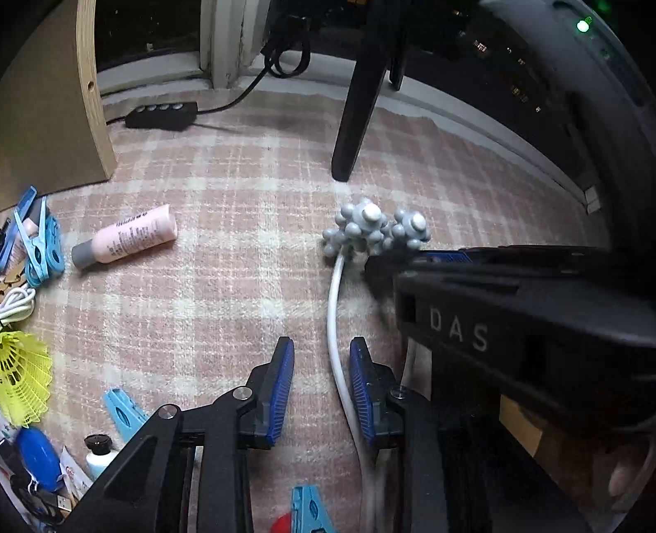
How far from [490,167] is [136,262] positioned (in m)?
0.34

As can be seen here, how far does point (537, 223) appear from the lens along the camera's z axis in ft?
0.78

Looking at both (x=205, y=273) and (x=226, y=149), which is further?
(x=226, y=149)

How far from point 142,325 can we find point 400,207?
17.7 cm

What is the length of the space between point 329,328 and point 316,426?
5.2 centimetres

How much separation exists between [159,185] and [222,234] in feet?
0.20

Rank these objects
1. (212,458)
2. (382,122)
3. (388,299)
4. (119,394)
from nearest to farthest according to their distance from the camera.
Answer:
1. (212,458)
2. (119,394)
3. (388,299)
4. (382,122)

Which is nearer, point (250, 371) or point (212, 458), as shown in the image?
point (212, 458)

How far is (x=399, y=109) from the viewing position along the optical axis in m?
0.22

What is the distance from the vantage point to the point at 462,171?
213mm

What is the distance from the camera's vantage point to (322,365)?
123mm

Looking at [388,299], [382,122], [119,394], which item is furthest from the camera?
[382,122]

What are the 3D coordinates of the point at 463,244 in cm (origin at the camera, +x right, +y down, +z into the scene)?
(10.6, -1.8, 17.8)

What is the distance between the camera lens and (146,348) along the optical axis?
10.0 cm

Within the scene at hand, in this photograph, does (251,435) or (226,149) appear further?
(226,149)

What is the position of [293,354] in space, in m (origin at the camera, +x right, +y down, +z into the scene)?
(-0.016, 0.041, 0.112)

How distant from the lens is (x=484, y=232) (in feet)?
0.63

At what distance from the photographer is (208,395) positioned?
0.10 meters

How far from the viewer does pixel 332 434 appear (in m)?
0.11

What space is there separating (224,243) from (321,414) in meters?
0.10

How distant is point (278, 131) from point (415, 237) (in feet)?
0.42

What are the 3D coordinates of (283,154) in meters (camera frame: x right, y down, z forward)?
(-0.030, -0.077, 0.161)

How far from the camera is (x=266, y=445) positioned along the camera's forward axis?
6.2cm
